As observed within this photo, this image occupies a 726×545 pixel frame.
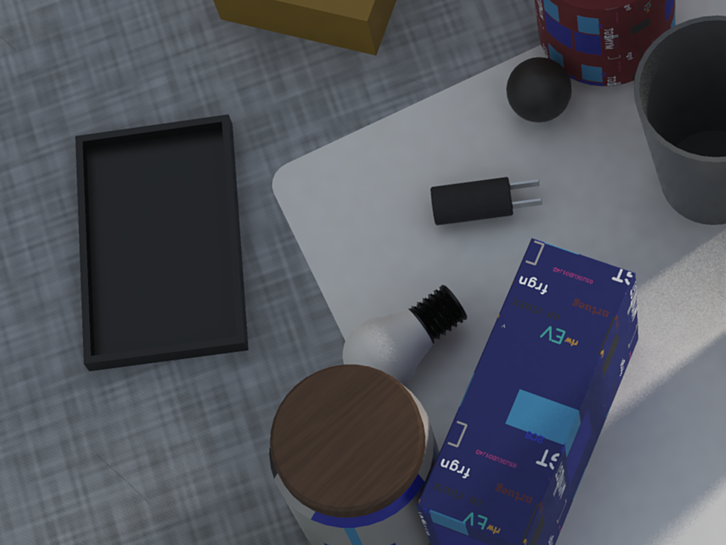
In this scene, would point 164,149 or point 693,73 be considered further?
point 164,149

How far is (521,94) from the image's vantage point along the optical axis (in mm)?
1288

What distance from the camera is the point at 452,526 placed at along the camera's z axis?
113.4 centimetres

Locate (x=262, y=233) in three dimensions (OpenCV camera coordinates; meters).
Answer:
(-0.062, -0.024, 1.314)

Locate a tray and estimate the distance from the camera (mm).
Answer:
(159,243), 1317 mm

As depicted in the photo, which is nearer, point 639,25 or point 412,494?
point 412,494

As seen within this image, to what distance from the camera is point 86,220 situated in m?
1.323

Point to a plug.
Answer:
[478,200]

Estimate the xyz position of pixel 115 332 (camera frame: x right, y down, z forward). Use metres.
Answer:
(-0.150, 0.036, 1.298)

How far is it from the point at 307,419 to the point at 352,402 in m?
0.026

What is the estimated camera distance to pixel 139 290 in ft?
4.286

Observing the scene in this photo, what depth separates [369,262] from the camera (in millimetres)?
1296

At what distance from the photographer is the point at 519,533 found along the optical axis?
1.114m

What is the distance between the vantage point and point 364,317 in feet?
4.208

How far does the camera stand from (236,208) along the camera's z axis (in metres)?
1.314

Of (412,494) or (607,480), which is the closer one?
(412,494)

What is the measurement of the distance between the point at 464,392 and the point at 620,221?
14.2cm

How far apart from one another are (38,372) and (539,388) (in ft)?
1.082

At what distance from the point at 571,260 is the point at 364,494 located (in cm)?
17.3
